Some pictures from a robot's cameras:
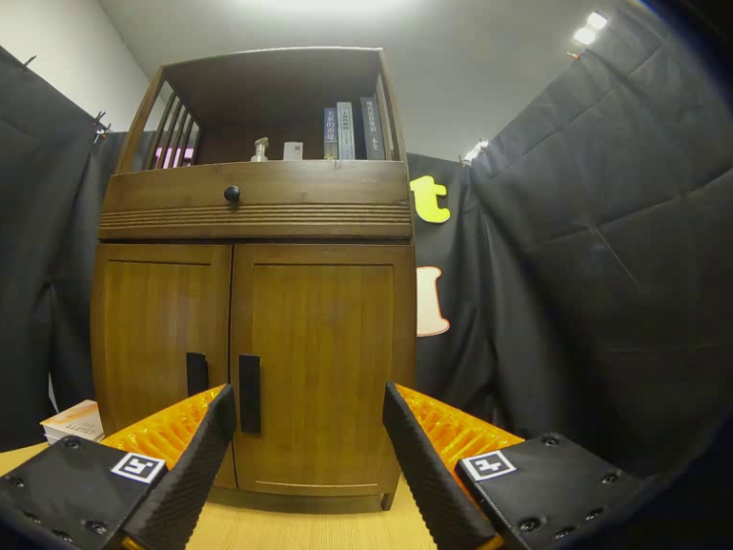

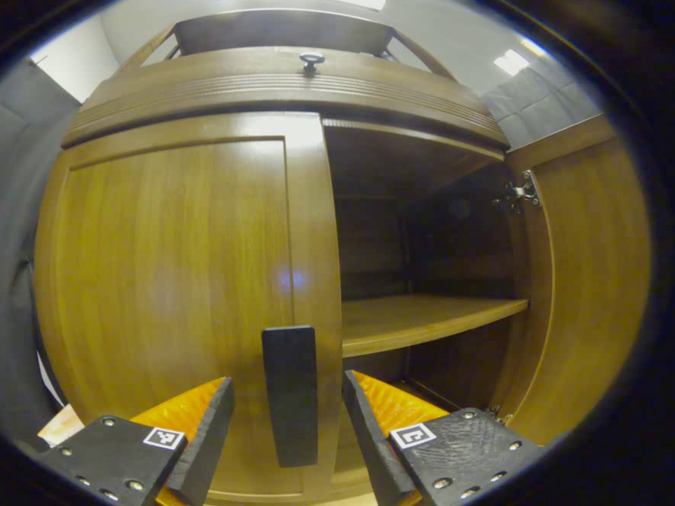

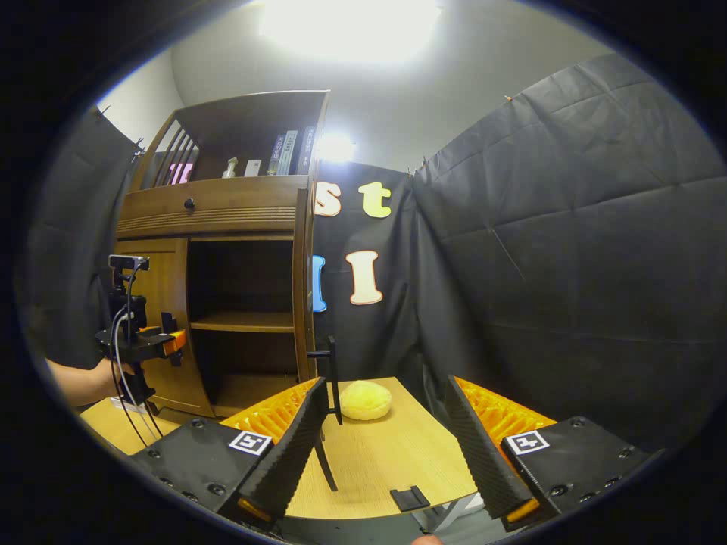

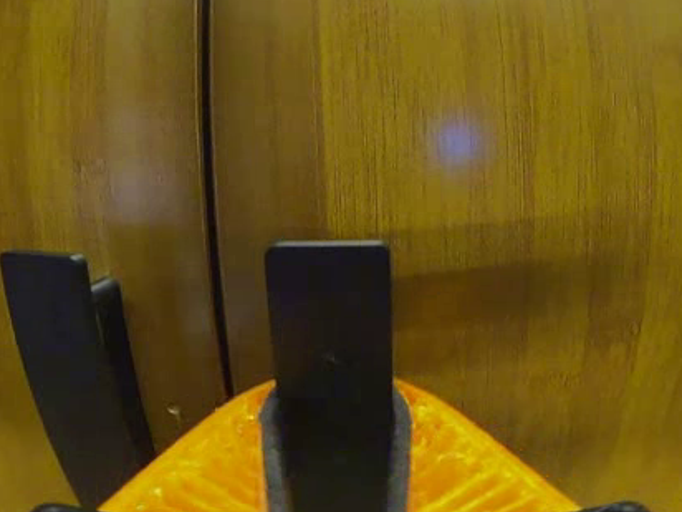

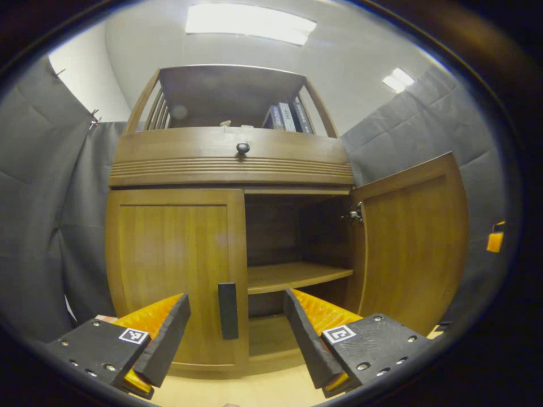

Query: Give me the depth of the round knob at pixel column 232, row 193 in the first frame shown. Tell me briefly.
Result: It's about 42.6 cm away.
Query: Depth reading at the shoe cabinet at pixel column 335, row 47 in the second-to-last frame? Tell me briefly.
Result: 14.2 cm.
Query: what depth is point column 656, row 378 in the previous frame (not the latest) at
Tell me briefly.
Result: Estimated at 16.0 cm.
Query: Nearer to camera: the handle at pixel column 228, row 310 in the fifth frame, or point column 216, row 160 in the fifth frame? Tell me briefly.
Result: Going with the handle at pixel column 228, row 310 in the fifth frame.
